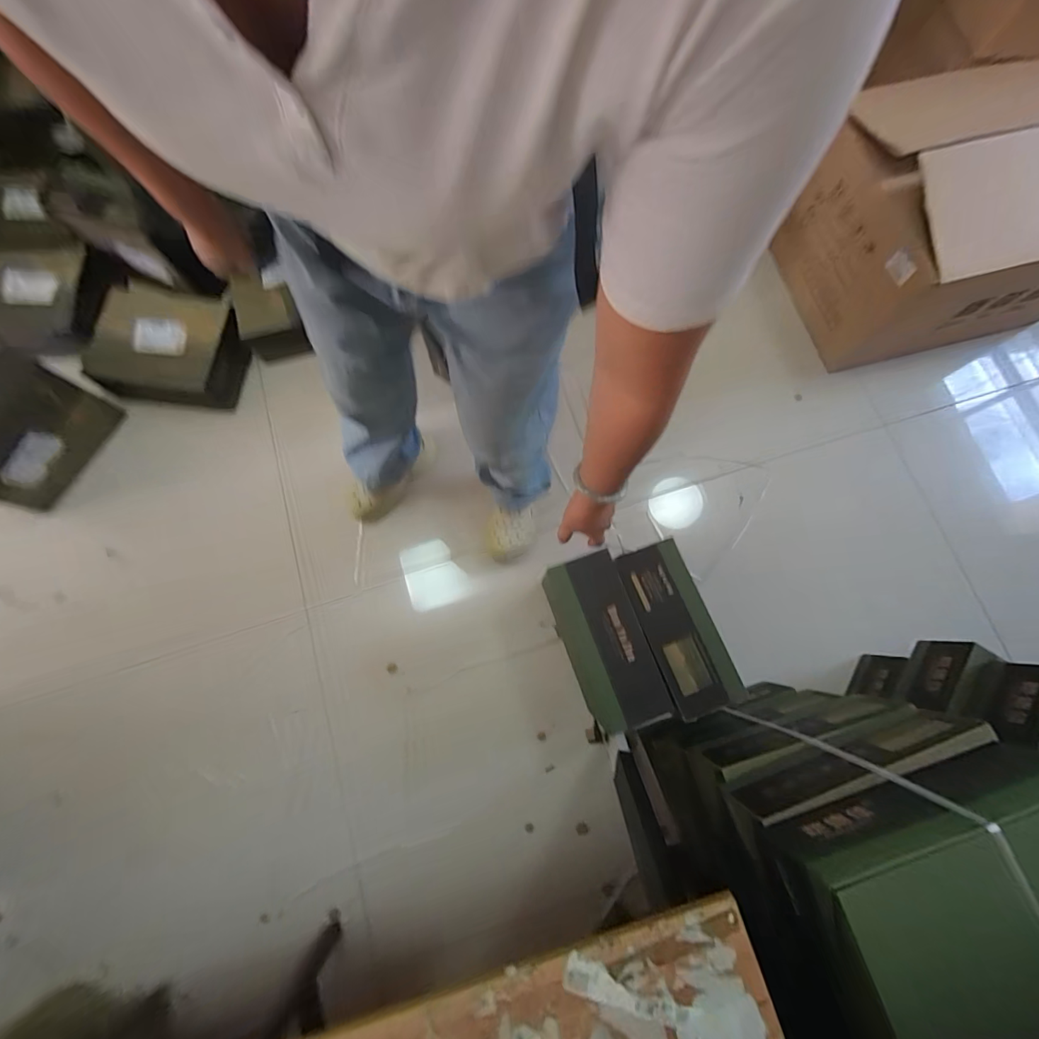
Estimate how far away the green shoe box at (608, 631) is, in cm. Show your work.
Edge pixels: (573, 559), (641, 727)
Actual span ≈ 39.3 cm
Span in the image = √((641 − 573)² + (727 − 559)²) = 181 px
Focal length ≈ 450 px
Depth = focal length × actual span ÷ span in the image = 450 × 39.3 ÷ 181 = 97.7 cm
